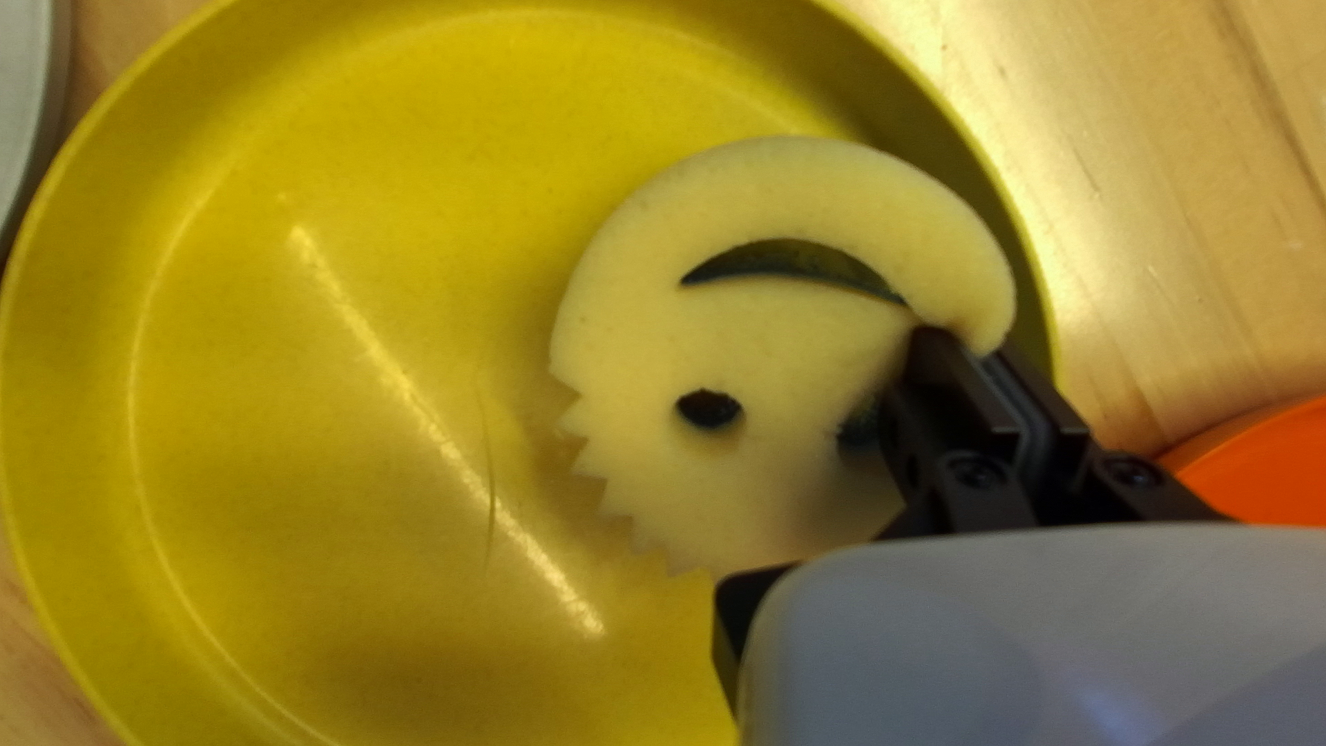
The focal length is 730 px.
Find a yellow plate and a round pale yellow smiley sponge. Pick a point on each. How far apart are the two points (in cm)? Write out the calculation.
Yellow plate: pixel (318, 415), depth ≈ 18.9 cm
Round pale yellow smiley sponge: pixel (773, 332), depth ≈ 14.8 cm
Gap across the image ≈ 11.3 cm
Depth gap = 18.9 - 14.8 = 4.1 cm
Total distance = √(gap across the image² + depth gap²) = √(11.3² + 4.1²) = 12.0 cm
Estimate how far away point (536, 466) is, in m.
0.196
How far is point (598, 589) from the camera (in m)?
0.205
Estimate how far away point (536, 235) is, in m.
0.184
